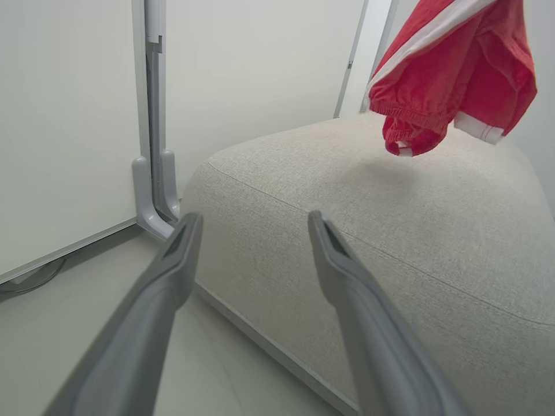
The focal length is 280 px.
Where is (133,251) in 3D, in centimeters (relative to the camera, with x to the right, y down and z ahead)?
(-37.0, 11.2, 70.7)

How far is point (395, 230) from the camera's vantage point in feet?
1.07

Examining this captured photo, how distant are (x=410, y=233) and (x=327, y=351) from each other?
181mm

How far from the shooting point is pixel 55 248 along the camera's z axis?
1.817 ft

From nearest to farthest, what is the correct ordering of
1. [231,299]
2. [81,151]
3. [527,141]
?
[231,299] < [81,151] < [527,141]

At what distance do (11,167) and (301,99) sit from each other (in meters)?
0.96

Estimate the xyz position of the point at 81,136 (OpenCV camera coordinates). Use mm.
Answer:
(-376, -138, 511)

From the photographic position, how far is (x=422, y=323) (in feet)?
0.94

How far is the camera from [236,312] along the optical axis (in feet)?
1.52

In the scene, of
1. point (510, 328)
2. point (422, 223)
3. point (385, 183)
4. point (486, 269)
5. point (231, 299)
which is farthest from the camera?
point (231, 299)

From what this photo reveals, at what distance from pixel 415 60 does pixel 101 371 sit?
1.194ft

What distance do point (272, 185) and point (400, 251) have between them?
0.18 meters

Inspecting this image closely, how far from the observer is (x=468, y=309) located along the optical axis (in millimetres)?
273

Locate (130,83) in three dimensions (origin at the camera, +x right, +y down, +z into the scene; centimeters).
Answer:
(-30.1, -25.6, 54.8)

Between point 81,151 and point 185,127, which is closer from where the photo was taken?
point 81,151

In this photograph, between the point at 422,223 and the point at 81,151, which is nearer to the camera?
the point at 422,223

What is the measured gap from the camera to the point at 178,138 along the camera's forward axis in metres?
0.71

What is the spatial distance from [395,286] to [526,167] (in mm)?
573

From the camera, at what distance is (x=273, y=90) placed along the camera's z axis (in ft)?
3.11

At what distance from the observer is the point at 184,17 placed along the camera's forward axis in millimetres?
577

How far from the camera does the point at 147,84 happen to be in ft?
1.94

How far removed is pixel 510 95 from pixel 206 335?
591 mm
